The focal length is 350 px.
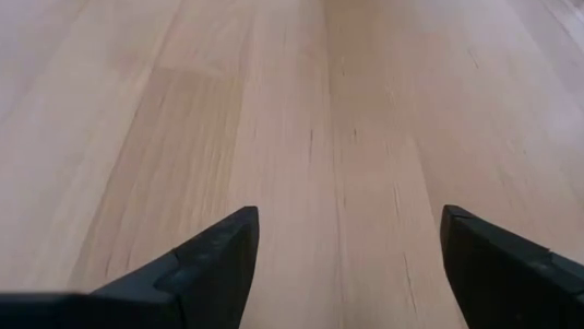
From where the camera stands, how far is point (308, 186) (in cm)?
16.1

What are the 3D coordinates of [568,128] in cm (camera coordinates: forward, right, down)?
(22.8, 18.7, -2.4)

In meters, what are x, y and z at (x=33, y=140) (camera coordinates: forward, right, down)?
(0.150, -0.106, -0.010)

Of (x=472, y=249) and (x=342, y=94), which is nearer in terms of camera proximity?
(x=472, y=249)

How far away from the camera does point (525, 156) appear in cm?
20.2

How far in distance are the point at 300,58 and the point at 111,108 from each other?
0.356 ft

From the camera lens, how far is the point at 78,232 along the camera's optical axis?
13.1cm

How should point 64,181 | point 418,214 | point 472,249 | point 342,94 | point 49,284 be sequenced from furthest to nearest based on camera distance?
point 342,94
point 418,214
point 64,181
point 49,284
point 472,249

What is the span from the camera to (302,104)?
0.193 meters

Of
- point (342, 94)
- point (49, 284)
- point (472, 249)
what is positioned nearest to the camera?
point (472, 249)

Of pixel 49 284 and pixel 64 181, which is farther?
pixel 64 181

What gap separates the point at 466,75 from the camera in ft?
0.792

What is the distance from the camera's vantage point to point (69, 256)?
0.411 ft

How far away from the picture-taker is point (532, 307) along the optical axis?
64 mm

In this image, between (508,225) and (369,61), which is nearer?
(508,225)

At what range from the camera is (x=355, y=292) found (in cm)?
13.5

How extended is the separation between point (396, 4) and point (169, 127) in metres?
0.216

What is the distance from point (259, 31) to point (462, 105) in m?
0.137

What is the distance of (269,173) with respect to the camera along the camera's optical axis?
0.162 metres

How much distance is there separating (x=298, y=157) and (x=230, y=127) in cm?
3.6

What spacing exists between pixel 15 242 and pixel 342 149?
135mm

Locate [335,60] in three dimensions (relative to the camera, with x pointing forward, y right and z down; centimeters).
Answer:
(22.3, 2.8, -6.5)
